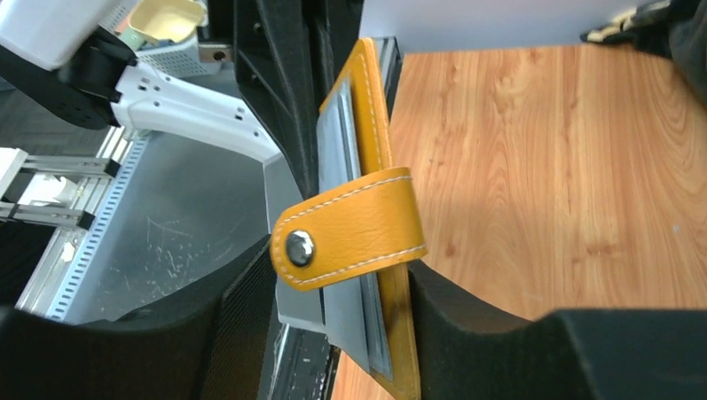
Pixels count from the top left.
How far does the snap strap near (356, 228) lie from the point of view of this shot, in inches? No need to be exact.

The snap strap near (356, 228) sits about 4 inches away.

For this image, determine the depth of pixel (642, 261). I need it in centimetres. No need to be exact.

Close to 42 centimetres.

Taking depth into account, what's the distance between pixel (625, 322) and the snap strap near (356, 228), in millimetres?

My estimate is 60 millimetres.

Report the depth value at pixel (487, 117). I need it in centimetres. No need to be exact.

That's 56 centimetres.

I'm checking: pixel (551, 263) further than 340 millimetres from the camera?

yes

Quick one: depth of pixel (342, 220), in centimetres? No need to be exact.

It's roughly 9 centimetres from the lens.

